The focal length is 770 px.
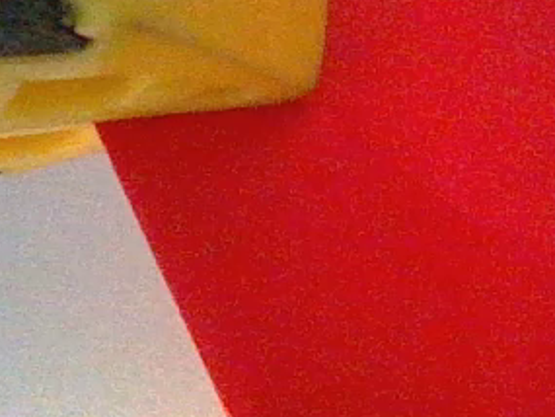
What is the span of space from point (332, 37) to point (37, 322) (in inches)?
2.41

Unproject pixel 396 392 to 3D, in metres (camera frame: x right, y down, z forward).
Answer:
(0.016, 0.024, 0.102)

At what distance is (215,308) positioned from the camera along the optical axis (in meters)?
0.11

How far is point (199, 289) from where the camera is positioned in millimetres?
112

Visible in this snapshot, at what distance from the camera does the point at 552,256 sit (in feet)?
0.33

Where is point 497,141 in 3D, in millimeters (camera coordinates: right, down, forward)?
(31, -10, 107)

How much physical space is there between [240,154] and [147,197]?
0.01 m

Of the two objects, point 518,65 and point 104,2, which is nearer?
point 104,2

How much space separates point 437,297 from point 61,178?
6.2 cm

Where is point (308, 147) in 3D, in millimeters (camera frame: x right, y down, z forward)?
(5, -9, 114)

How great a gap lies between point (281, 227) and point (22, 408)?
1.81 inches

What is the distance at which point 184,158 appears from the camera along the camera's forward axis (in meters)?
0.12

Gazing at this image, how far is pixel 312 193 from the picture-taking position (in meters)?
0.11

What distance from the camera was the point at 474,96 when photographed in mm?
110

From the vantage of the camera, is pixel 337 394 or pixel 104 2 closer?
pixel 104 2

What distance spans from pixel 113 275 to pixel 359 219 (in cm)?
3.8

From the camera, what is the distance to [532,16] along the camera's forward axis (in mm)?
111

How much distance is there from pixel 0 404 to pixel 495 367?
0.235 feet

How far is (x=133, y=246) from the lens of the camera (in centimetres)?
12.1

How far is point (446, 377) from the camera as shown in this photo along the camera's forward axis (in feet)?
0.33
